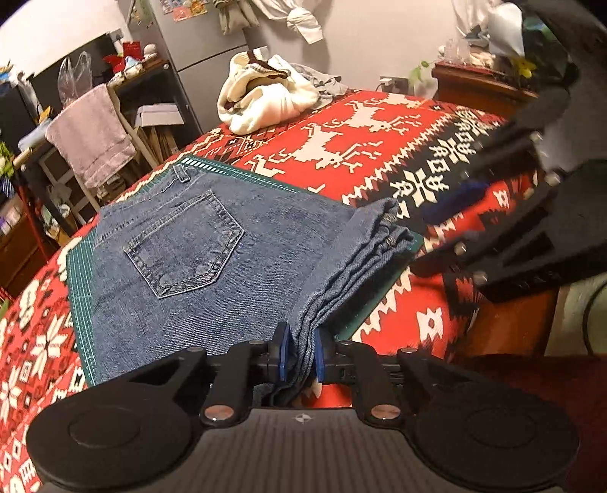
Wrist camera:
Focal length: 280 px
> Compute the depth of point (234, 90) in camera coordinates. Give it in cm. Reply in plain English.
The distance between the camera and point (234, 90) comes out to 43.5 centimetres.
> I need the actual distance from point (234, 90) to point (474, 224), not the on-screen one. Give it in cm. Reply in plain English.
The 3D distance between point (234, 90) and point (474, 224) comes to 45.3 centimetres.
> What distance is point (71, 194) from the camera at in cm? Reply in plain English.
The distance between the camera and point (71, 194) comes out to 125.4 centimetres.
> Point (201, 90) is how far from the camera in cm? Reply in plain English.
From the lens, point (201, 90) is about 129.9 centimetres away.
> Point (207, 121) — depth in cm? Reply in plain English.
From the viewpoint of this photo, point (207, 121) is 142.5 centimetres away.
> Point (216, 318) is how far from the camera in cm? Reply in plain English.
The image puts point (216, 318) at a depth of 19.6 centimetres.
